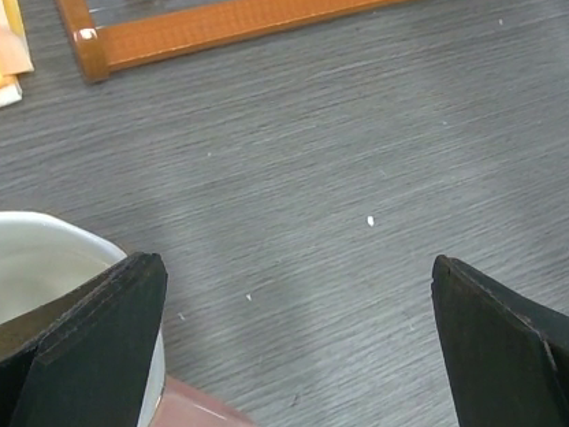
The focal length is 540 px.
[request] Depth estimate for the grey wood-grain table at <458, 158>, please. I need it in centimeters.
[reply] 32.1cm, roughly.
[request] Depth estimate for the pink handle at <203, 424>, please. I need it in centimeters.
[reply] 16.7cm, roughly.
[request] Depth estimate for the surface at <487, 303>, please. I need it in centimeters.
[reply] 10.3cm, roughly.
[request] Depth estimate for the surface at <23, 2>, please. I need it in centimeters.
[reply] 28.1cm, roughly.
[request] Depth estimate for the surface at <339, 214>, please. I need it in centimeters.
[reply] 29.6cm, roughly.
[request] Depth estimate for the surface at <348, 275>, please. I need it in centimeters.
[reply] 29.0cm, roughly.
